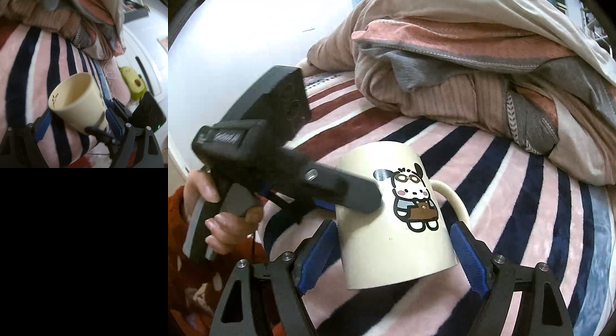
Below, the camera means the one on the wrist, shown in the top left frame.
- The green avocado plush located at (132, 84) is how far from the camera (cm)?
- 63.1 centimeters.
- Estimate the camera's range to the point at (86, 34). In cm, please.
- 28.3 centimeters.
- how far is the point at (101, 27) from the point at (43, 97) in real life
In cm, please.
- 33.9 centimeters.
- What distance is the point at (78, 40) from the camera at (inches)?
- 11.2 inches.
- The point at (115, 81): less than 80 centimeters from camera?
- Yes.
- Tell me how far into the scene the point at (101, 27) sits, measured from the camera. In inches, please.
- 10.7 inches.
